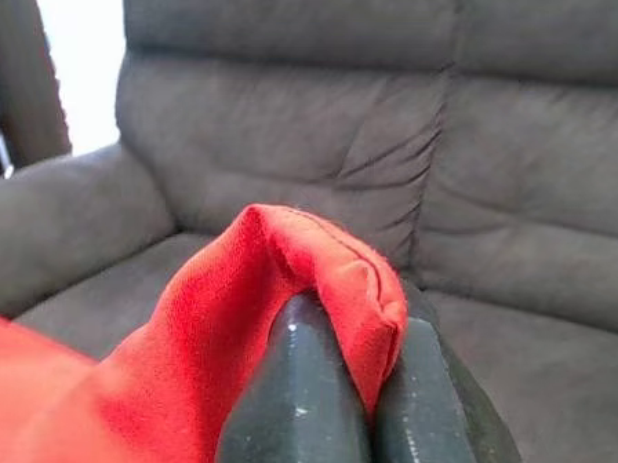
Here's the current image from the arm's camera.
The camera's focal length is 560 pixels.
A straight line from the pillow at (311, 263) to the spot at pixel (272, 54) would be 918 millimetres long.
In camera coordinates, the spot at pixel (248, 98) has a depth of 967 millimetres.
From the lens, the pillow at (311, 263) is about 84 millimetres away.
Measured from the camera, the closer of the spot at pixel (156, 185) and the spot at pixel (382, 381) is the spot at pixel (382, 381).
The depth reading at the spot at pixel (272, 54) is 948 millimetres.
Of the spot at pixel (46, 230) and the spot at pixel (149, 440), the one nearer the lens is the spot at pixel (149, 440).
